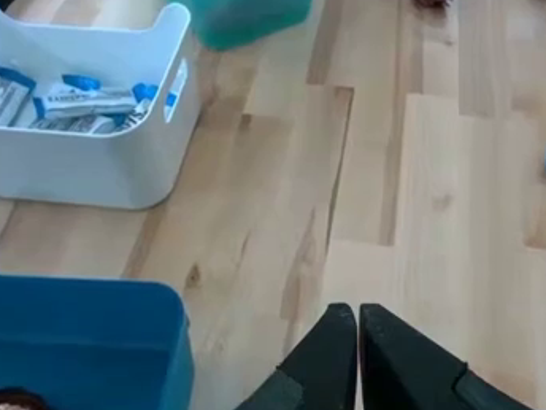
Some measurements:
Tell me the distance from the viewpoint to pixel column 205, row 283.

13.2 inches

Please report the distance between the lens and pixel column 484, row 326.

11.8 inches

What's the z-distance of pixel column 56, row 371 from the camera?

12.0 inches

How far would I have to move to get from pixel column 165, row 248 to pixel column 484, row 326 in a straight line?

8.4 inches

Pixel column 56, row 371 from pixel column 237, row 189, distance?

6.6 inches

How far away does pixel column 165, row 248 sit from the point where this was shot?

13.9 inches

